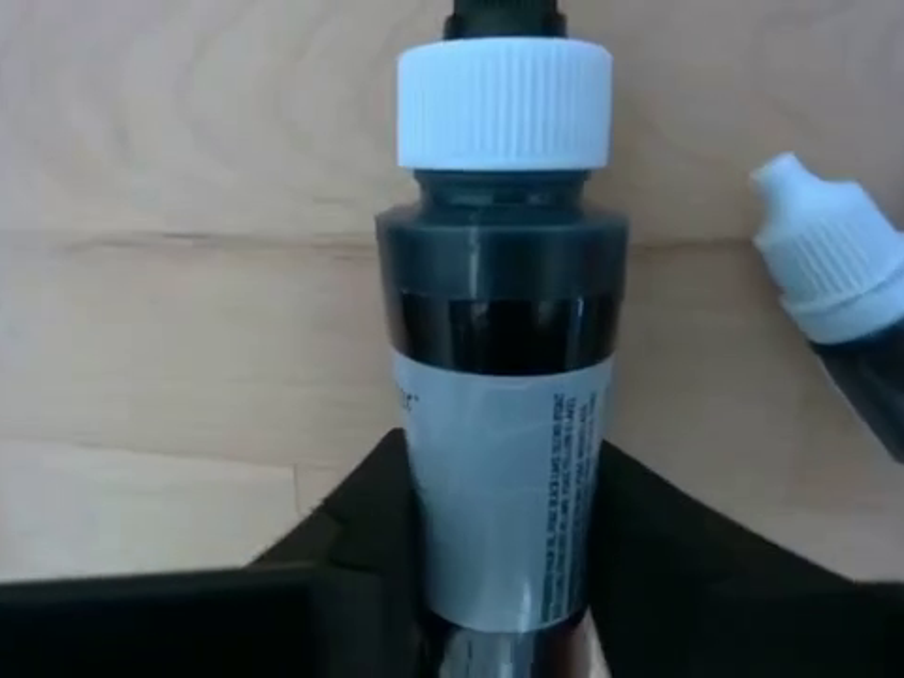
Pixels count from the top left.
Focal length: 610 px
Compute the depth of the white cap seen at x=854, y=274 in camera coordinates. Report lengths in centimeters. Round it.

7

